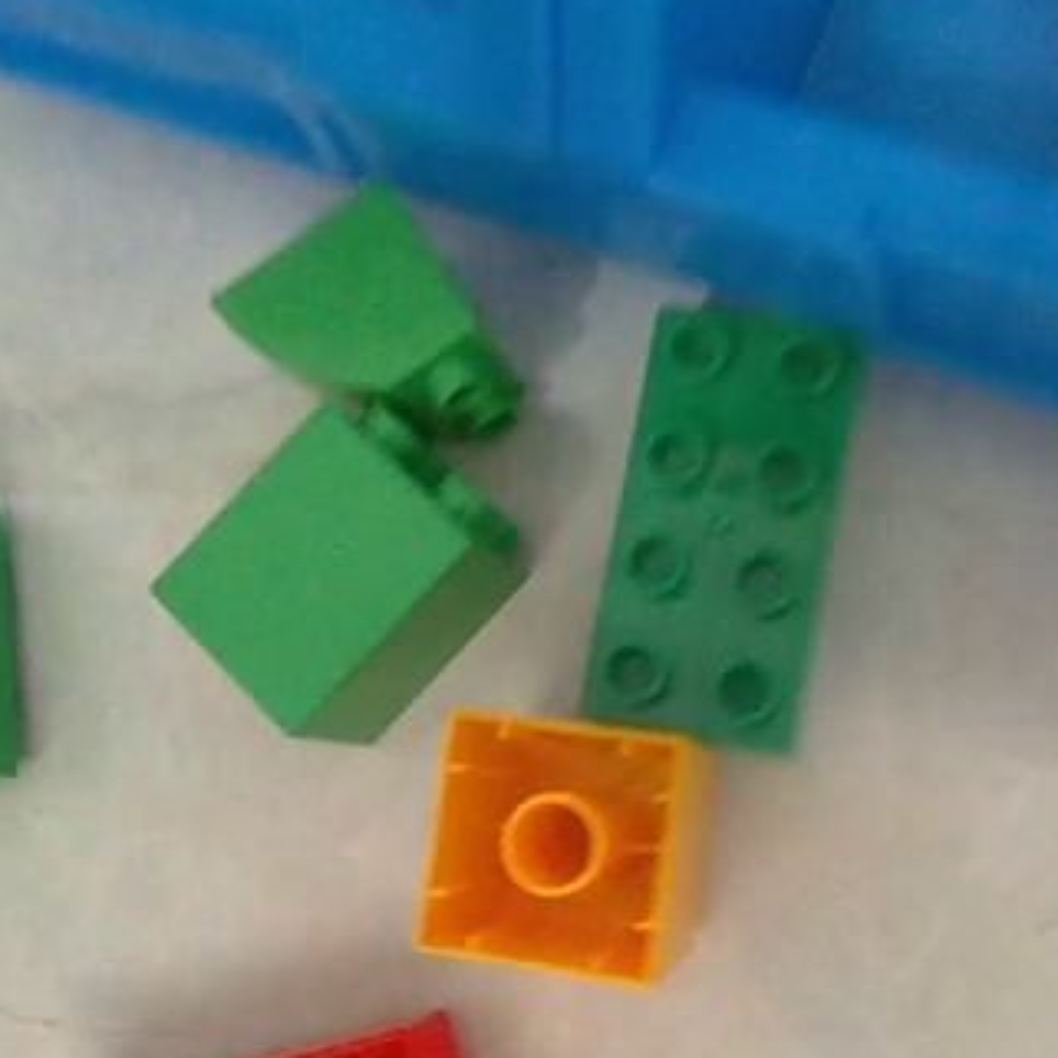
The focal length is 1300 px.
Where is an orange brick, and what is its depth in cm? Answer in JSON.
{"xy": [561, 845], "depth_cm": 17.1}
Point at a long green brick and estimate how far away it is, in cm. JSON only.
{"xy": [726, 525], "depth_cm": 19.0}
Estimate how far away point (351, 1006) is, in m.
0.208
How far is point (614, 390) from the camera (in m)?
0.211
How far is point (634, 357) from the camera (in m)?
0.211
